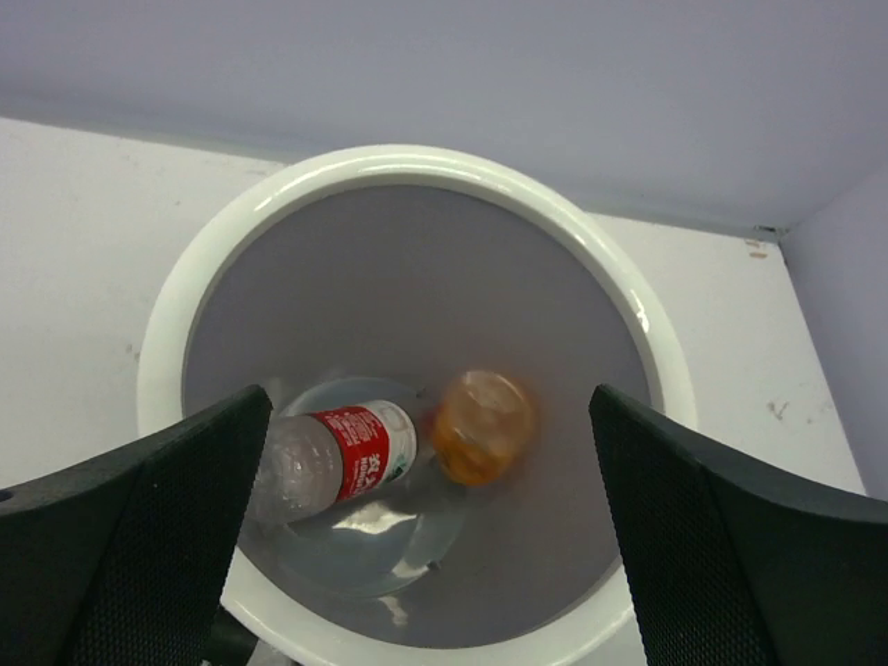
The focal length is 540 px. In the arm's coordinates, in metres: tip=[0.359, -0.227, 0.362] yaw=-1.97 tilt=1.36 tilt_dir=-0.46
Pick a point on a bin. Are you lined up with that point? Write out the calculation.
Bin: at (416, 167)
Spot straight below the gripper: (328, 562)
Error right in the image ≈ 0.008 m
Error up in the image ≈ 0.168 m
Image right, in the arm's axes = (cos(yaw), sin(yaw)) = (cos(-1.97), sin(-1.97)) = (-0.389, -0.921)
Image up, in the arm's axes = (-sin(yaw), cos(yaw)) = (0.921, -0.389)
Move = error right · image right + error up · image up = 0.008 · (-0.389, -0.921) + 0.168 · (0.921, -0.389) = (0.152, -0.073) m
Target = tip + move = (0.359, -0.227) + (0.152, -0.073) = (0.511, -0.300) m
Length of the move = √(0.152² + (-0.073)²) = 0.169 m
Lined up (within 0.02 m)? 0.169 ≥ 0.02, so no
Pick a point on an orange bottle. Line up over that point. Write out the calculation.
Orange bottle: at (482, 425)
Spot straight below the gripper: (328, 562)
Error right in the image ≈ 0.089 m
Error up in the image ≈ 0.081 m
Image right, in the arm's axes = (cos(yaw), sin(yaw)) = (cos(-1.97), sin(-1.97)) = (-0.389, -0.921)
Image up, in the arm's axes = (-sin(yaw), cos(yaw)) = (0.921, -0.389)
Move = error right · image right + error up · image up = 0.089 · (-0.389, -0.921) + 0.081 · (0.921, -0.389) = (0.040, -0.113) m
Target = tip + move = (0.359, -0.227) + (0.040, -0.113) = (0.399, -0.340) m
Length of the move = √(0.040² + (-0.113)²) = 0.120 m
Lined up already (within 0.02 m)? 0.120 ≥ 0.02, so no
